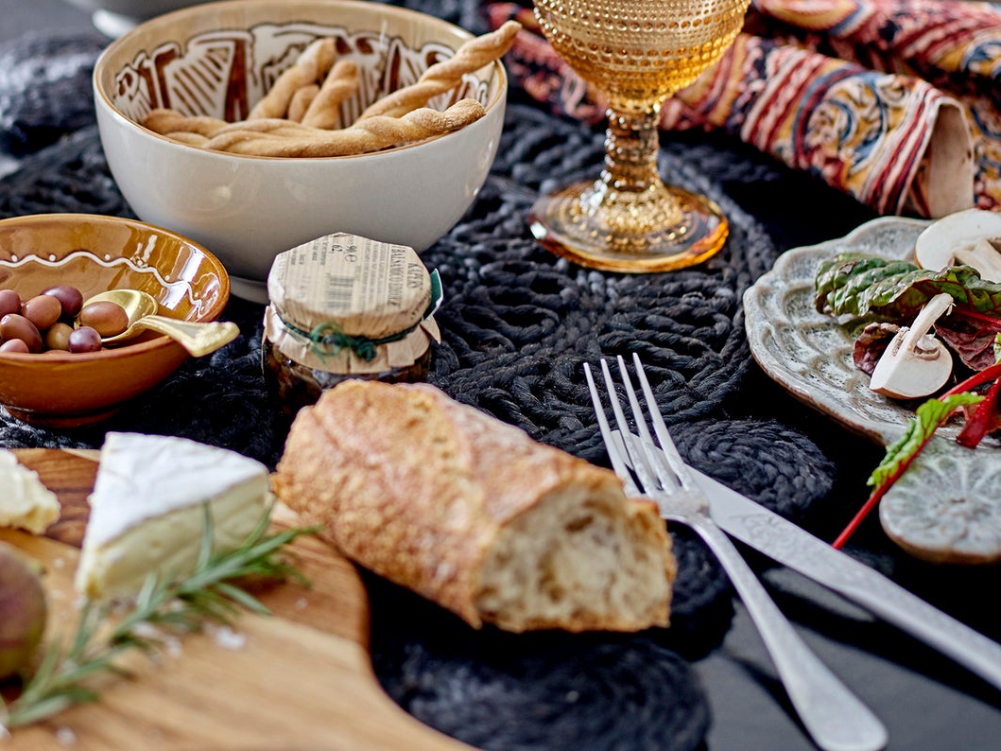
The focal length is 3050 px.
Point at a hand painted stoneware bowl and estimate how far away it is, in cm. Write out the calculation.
Position in the image: (284, 186)
Edges: (95, 114), (496, 145)
Size in the image = √((496 − 95)² + (145 − 114)²) = 402 px
Actual size ≈ 14.8 cm
Distance = focal length × actual size ÷ size in the image = 3050 × 14.8 ÷ 402 = 112.3 cm
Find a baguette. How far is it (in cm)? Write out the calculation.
Position in the image: (474, 514)
Edges: (288, 434), (666, 593)
Size in the image = √((666 − 288)² + (593 − 434)²) = 410 px
Actual size ≈ 12.9 cm
Distance = focal length × actual size ÷ size in the image = 3050 × 12.9 ÷ 410 = 96.0 cm
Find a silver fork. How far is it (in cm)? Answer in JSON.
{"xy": [693, 510], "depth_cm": 101.0}
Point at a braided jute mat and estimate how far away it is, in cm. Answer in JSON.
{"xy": [228, 404], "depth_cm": 108.5}
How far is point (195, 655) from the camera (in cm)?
92.6
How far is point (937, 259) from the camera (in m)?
1.106
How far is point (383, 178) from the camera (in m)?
1.101
